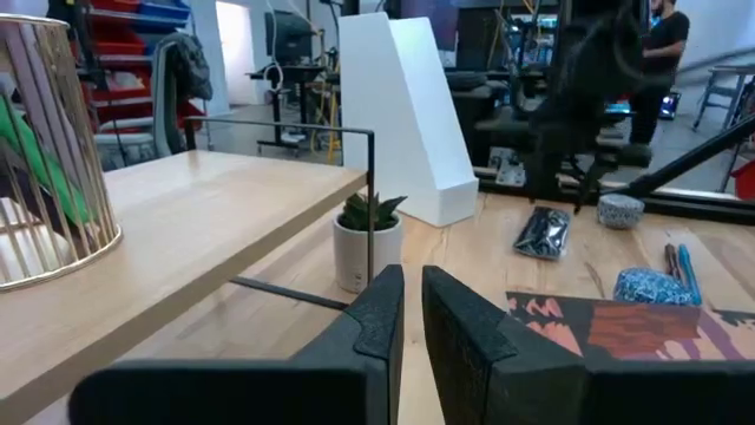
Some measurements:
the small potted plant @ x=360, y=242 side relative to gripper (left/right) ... Left.
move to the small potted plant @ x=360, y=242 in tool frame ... Left 1.3 inches; down 4.1 inches; forward 10.5 inches.
